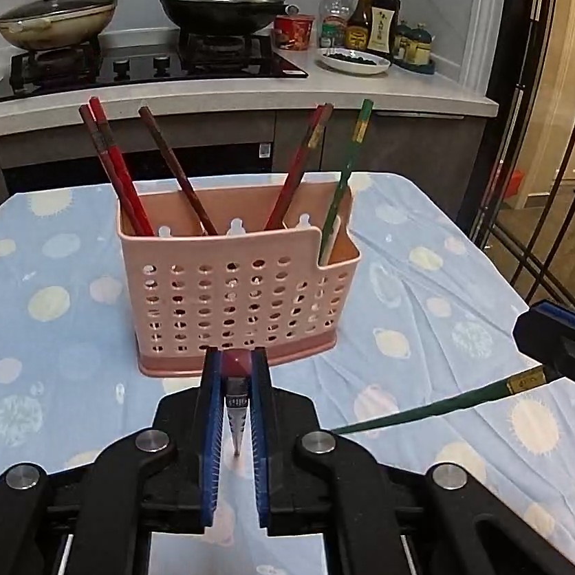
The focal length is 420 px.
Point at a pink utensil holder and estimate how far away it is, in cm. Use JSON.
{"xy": [255, 287], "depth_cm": 31.1}
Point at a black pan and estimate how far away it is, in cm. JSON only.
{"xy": [221, 11], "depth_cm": 88.9}
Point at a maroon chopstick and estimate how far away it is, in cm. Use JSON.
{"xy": [87, 117], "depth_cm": 28.0}
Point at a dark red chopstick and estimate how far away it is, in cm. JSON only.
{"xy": [316, 126], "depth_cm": 31.7}
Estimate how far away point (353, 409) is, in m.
0.334
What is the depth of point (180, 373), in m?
0.356
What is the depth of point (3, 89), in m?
0.846
